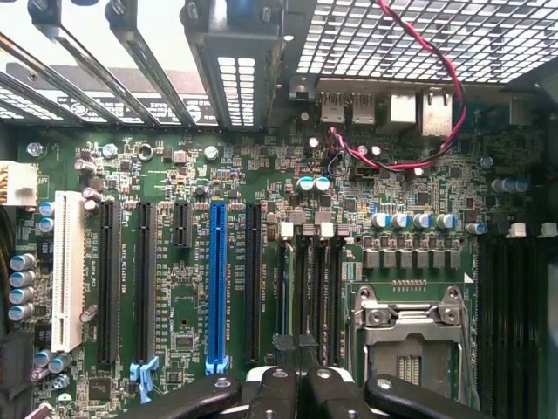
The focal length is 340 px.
The distance from the camera to the spot at pixel (x=372, y=307) comes out to 8 inches.
The distance from the camera to the spot at pixel (x=427, y=85) is 7 inches.
Measured from the camera, the spot at pixel (x=299, y=69) is 6 inches away.
The spot at pixel (x=20, y=282) lies at roughly 7 inches from the camera.
The spot at pixel (x=459, y=144) is at a depth of 8 inches.
The distance from the camera to the spot at pixel (x=266, y=364) is 8 inches.
Measured from the camera, the spot at pixel (x=135, y=341) is 8 inches away.
